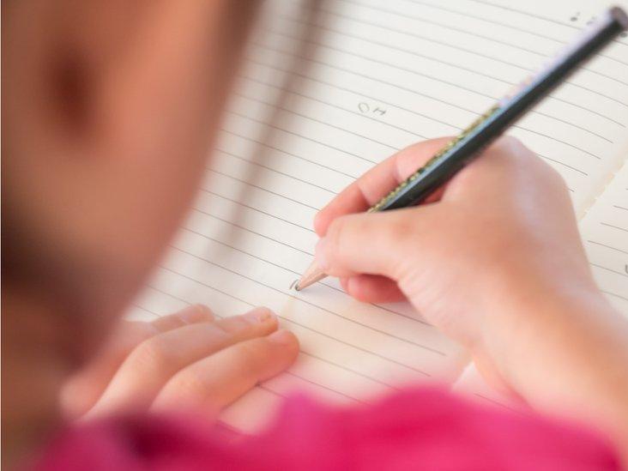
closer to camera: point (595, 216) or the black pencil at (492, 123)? the black pencil at (492, 123)
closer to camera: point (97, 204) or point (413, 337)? point (97, 204)
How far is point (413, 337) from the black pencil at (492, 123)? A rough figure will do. 90 mm
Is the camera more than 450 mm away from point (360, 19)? yes
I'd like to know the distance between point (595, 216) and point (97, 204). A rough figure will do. 275 mm
